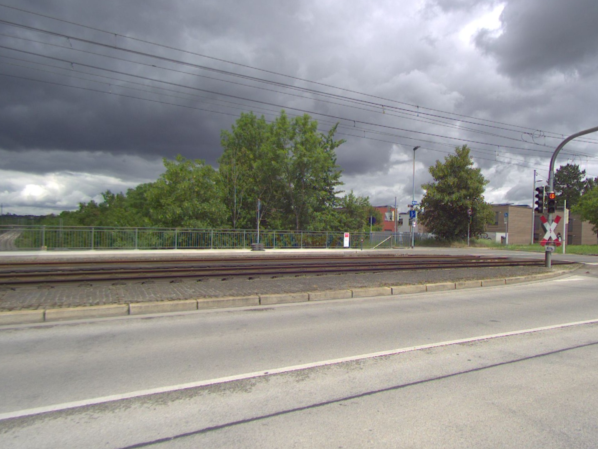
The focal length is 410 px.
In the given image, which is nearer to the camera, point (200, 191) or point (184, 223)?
point (184, 223)

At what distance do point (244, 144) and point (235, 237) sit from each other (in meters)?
9.12

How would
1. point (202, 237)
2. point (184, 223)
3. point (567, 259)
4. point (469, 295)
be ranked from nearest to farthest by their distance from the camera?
point (469, 295) < point (567, 259) < point (184, 223) < point (202, 237)

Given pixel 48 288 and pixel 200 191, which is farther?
pixel 200 191

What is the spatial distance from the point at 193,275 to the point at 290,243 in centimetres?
1718

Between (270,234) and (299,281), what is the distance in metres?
20.0

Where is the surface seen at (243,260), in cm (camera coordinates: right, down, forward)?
(-189, 122, 1446)

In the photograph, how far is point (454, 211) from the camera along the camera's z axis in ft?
138

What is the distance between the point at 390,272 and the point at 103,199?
6835 cm

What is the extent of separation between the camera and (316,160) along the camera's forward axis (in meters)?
28.9

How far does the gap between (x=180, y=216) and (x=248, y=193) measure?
8443mm

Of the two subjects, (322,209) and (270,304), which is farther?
(322,209)

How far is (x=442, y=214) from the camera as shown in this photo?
39056mm

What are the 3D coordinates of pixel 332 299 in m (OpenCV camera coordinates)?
(0.72, 1.55, 8.79)

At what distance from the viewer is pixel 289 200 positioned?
32139 millimetres

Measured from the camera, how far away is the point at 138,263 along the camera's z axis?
1273 centimetres

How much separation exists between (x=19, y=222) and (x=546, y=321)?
22831 millimetres

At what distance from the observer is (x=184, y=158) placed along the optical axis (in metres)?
28.0

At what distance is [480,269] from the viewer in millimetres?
13777

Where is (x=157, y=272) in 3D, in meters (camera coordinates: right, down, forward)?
(-3.56, 1.17, 10.75)

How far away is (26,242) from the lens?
2127cm

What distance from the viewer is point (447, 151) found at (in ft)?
131

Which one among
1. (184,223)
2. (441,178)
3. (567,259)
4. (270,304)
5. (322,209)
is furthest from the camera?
(441,178)
